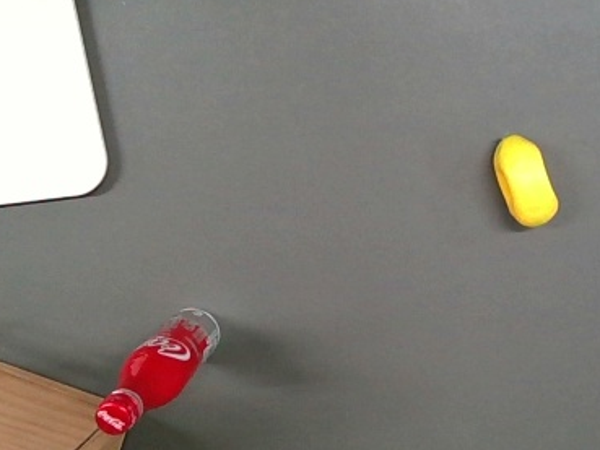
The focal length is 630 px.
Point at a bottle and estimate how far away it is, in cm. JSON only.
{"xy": [163, 364], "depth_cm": 50.9}
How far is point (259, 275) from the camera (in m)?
0.612
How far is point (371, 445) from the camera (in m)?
0.652
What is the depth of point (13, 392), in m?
0.587
